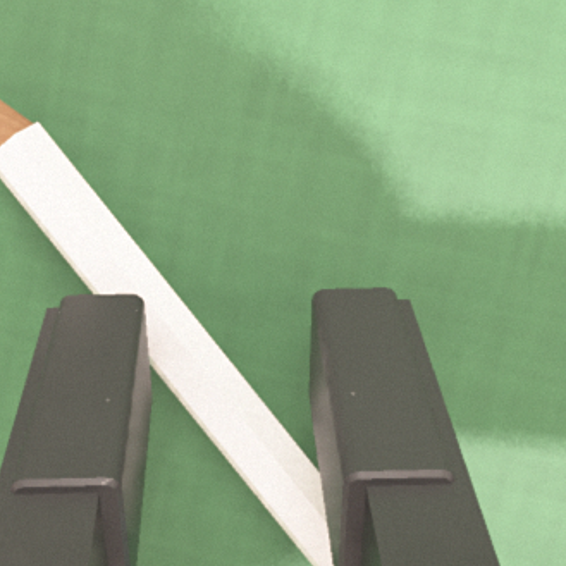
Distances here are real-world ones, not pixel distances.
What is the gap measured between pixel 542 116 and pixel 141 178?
0.06 m

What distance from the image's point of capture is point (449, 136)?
0.411 feet

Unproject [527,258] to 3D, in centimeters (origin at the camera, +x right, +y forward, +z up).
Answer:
(3.5, 12.8, 0.4)

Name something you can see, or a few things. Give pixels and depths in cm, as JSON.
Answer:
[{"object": "pencil", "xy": [167, 322], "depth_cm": 12.6}]

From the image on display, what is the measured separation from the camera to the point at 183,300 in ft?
0.44

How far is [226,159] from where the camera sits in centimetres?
12.9

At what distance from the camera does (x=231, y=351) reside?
0.445 feet

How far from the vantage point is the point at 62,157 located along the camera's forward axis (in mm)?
125

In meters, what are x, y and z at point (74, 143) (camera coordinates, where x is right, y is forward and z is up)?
(-0.031, 0.130, 0.021)

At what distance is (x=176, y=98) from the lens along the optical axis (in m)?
0.13

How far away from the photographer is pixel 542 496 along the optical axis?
13.7 centimetres

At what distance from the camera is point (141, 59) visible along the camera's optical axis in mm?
126
